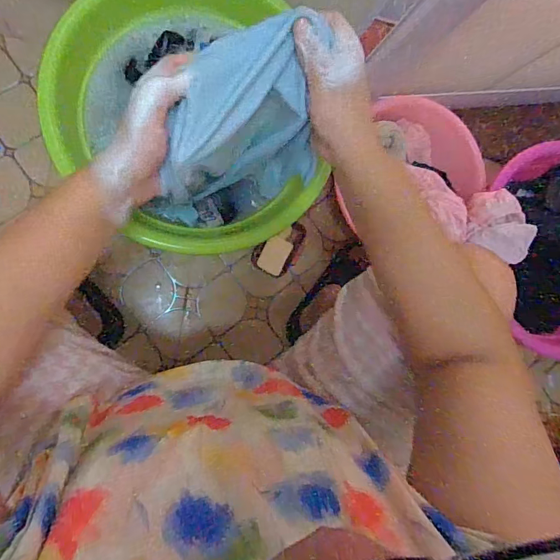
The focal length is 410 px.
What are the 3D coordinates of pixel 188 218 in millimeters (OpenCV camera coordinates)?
(-117, -78, 516)

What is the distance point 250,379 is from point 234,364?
0.040 meters

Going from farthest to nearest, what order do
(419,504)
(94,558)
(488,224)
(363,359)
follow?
(488,224) > (363,359) > (419,504) > (94,558)

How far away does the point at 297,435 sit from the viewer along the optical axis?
1.155 ft

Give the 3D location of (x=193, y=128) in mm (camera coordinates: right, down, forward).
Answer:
(-72, -127, 336)

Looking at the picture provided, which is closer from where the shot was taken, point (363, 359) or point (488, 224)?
point (363, 359)

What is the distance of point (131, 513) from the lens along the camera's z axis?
0.269 metres

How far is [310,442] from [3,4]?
91.8 cm

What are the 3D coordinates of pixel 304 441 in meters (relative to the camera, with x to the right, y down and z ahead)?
(0.020, 0.131, 0.345)

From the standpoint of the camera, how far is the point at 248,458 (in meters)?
0.327

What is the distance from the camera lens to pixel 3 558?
221mm

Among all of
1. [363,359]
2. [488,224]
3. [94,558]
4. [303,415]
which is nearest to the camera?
[94,558]

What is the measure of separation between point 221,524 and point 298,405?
0.147 meters

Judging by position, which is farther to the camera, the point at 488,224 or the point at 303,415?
the point at 488,224

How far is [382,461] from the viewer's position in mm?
347

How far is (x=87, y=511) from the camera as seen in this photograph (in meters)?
0.263

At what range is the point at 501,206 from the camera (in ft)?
2.516

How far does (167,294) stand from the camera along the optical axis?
83.1cm

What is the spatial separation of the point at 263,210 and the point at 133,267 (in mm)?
386

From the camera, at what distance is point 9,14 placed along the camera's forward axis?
0.740 meters

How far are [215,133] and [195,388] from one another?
26.4 centimetres

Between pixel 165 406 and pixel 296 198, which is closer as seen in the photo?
pixel 165 406

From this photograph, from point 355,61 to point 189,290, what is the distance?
599 millimetres
